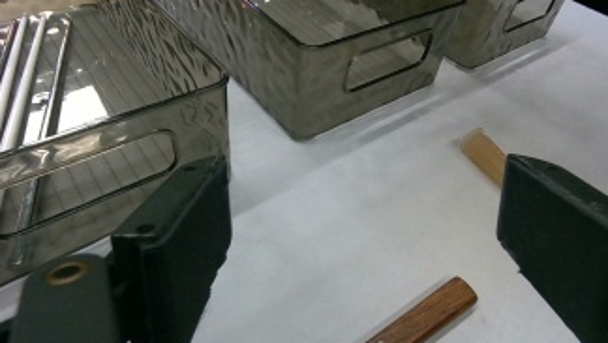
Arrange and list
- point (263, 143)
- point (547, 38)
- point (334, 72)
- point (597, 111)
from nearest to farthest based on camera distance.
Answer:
point (334, 72) → point (263, 143) → point (597, 111) → point (547, 38)

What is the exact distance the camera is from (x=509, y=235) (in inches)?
3.63

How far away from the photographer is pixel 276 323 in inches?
7.92

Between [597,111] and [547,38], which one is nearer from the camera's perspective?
[597,111]

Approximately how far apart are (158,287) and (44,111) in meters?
0.270

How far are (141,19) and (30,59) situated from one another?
10.6 cm

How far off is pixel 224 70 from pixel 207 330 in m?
0.126

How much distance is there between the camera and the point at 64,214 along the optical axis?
7.76 inches

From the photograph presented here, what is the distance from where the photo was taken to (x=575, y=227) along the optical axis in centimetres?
7.2

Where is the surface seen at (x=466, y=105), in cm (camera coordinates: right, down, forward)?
(13.6, -5.5, 32.8)

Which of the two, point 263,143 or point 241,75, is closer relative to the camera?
point 263,143

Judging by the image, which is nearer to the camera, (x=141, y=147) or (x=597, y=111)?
(x=141, y=147)

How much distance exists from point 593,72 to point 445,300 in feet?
1.077

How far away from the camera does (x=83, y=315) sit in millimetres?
58

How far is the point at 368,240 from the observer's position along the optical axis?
0.236m

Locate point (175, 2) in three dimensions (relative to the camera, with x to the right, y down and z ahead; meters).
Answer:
(-0.114, -0.151, 0.366)

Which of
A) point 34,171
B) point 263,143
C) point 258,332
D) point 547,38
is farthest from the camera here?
point 547,38

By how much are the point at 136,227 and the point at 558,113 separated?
364mm

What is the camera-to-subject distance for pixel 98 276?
0.216ft

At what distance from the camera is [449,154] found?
0.288 m

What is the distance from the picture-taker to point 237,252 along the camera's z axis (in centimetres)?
22.6

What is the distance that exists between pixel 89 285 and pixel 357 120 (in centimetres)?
25.8

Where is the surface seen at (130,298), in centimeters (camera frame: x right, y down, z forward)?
(-2.8, 2.1, 6.9)
